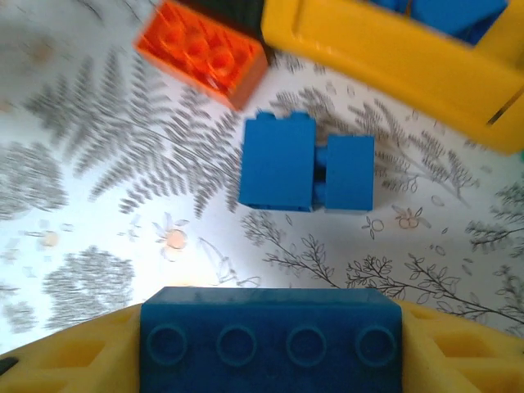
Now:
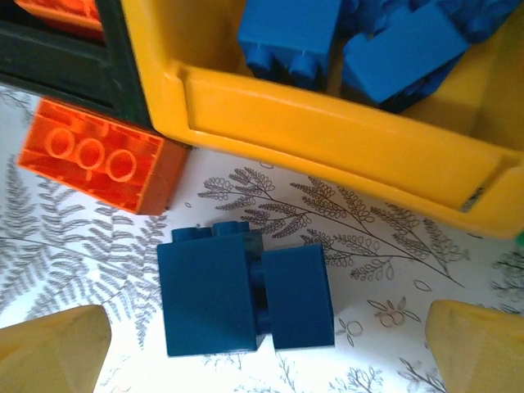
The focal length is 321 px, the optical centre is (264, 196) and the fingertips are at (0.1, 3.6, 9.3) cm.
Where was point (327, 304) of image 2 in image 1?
[372, 180]
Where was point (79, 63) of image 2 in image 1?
out of view
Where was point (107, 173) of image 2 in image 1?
[206, 67]
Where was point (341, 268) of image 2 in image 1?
[376, 178]
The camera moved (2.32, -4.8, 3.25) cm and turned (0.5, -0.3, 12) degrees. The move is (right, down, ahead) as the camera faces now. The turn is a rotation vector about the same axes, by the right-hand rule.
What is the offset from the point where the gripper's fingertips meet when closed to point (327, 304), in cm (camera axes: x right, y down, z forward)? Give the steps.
Same point in image 1: (372, 180)
Lens distortion: small
Without the rotation = (372, 180) rotated by (-0.5, 0.3, -12) degrees = (368, 160)
Shift in y = 160 − 304 = -144 px
Pixels from centre = 160 − 196 = -36 px
Depth = (focal length × move down − pixels from centre × move ahead) ÷ shift = (321 × (-4.8) − (-36) × 3.25) ÷ (-144) = (-1540.8 − (-117)) ÷ (-144) = -1423.8 ÷ (-144) = 9.9 cm
Right of the camera = (x − centre x) × depth ÷ focal length = (327 − 264) × 9.9 ÷ 321 = 1.9 cm
Down from the camera = (y − centre y) × depth ÷ focal length = (304 − 196) × 9.9 ÷ 321 = 3.3 cm
From the fingertips = (right, down, depth) − fingertips = (1.9, 3.3, 9.9) − (0.1, 3.6, 9.3) = (1.8, -0.3, 0.6) cm
Is that point where the fingertips would close? maybe
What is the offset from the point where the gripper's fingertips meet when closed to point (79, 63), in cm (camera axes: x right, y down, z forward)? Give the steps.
Same point in image 1: out of view, so can't triangulate
Estimated depth ≈ 11.1 cm
Right of the camera = (x − centre x) × depth ÷ focal length = (79 − 264) × 11.1 ÷ 321 = -6.4 cm
Down from the camera = (y − centre y) × depth ÷ focal length = (63 − 196) × 11.1 ÷ 321 = -4.6 cm
From the fingertips = (right, down, depth) − fingertips = (-6.4, -4.6, 11.1) − (0.1, 3.6, 9.3) = (-6.5, -8.2, 1.8) cm
Is that point where the fingertips would close? no
